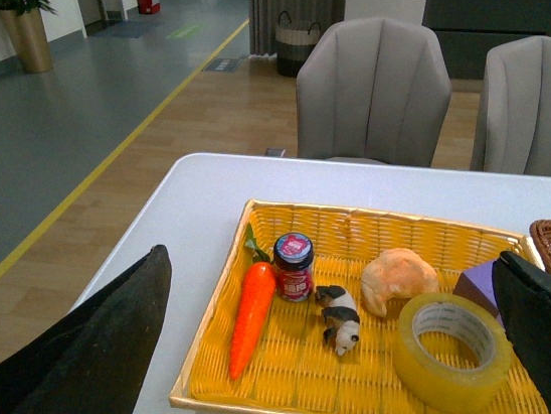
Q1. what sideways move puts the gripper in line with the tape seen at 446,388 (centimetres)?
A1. 13.6 to the right

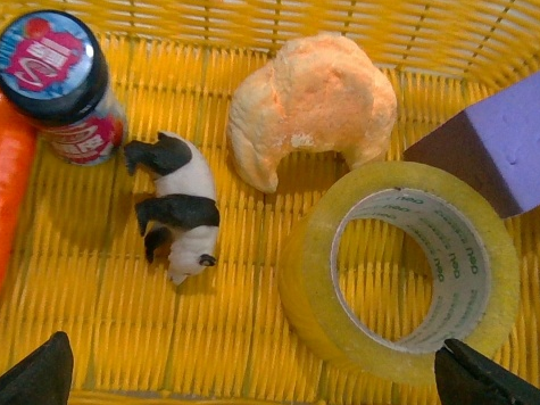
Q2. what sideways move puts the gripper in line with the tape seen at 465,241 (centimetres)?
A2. 12.2 to the right

